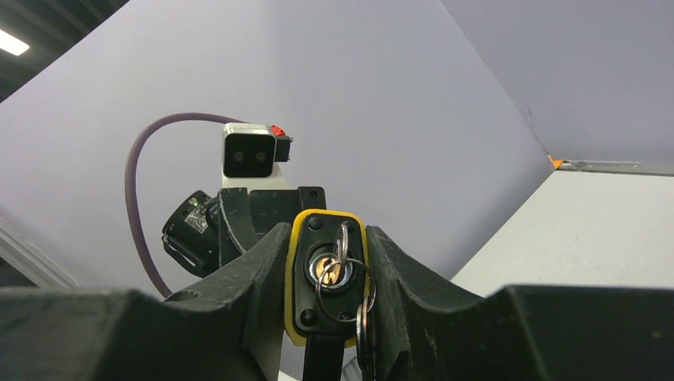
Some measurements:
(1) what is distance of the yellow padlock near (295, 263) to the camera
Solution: 12.2cm
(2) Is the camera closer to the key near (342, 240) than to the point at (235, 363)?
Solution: no
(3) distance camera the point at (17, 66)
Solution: 213.7cm
